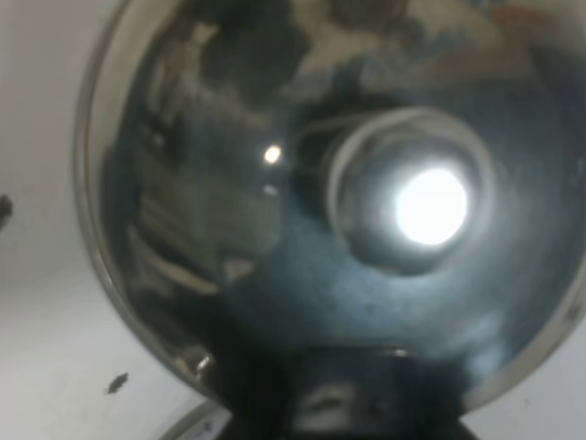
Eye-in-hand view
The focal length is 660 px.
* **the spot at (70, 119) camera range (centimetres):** 17.1
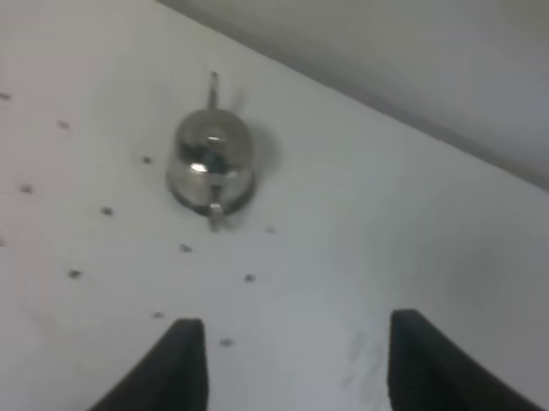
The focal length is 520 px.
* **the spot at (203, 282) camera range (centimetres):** 52.7
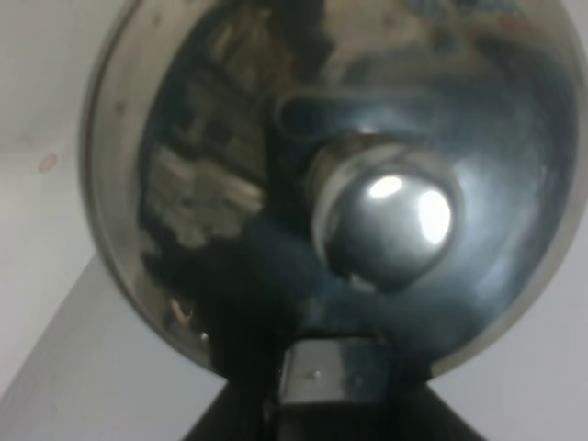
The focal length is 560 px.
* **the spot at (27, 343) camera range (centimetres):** 37.1
